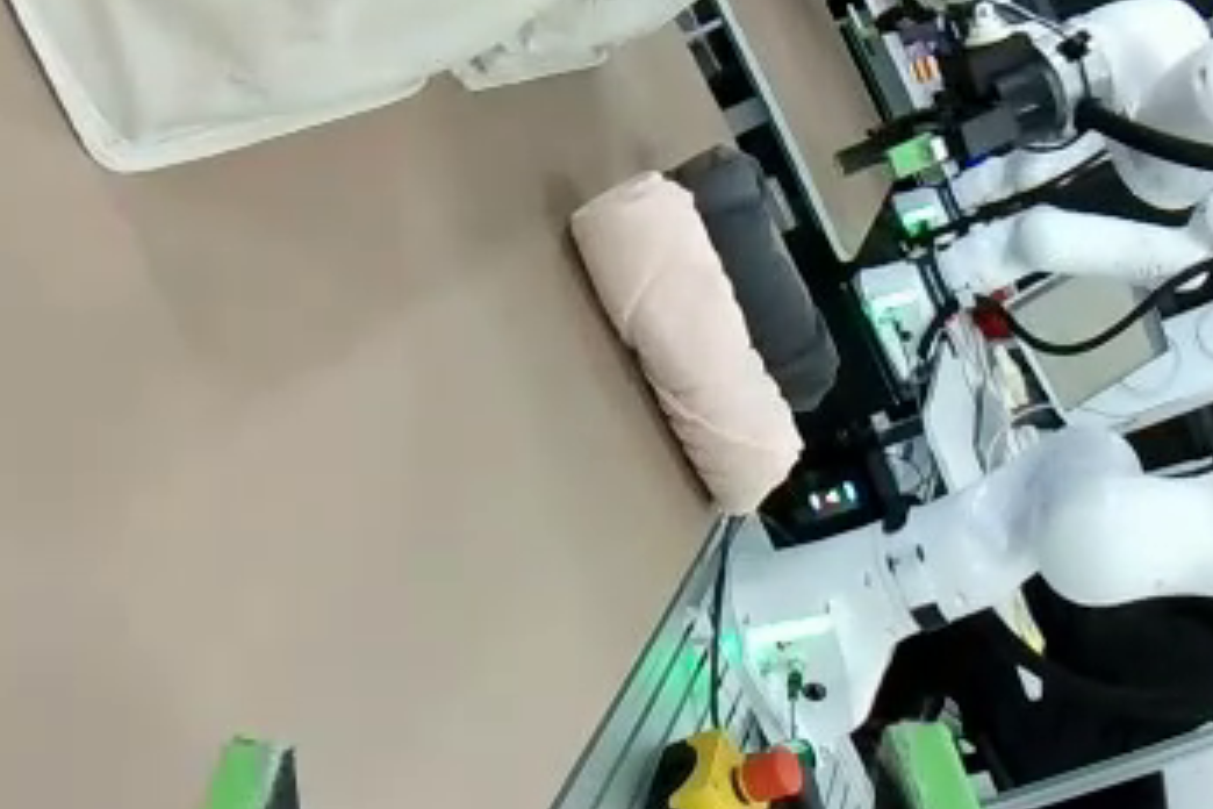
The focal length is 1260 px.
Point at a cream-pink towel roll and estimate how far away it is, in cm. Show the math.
Position in the image: (639, 235)
Edge pixels: (617, 186), (761, 500)
Size in the image = √((761 − 617)² + (500 − 186)²) = 345 px
Actual size ≈ 21.5 cm
Distance = focal length × actual size / size in the image = 1260 × 21.5 / 345 = 78.5 cm
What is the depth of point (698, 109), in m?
1.16
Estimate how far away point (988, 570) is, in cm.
106.0
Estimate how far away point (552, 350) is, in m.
0.70
